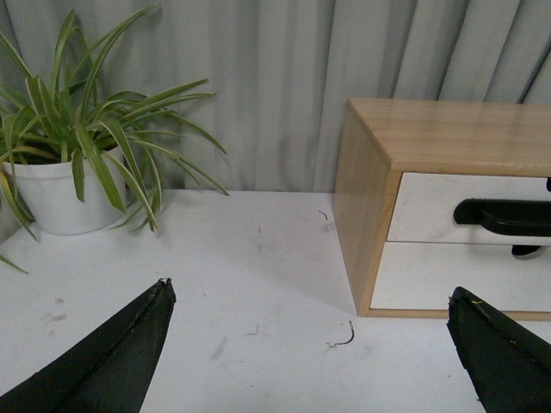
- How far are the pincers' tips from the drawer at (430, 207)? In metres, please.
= 0.278
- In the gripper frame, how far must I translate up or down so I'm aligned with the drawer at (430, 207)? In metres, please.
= down by 0.096
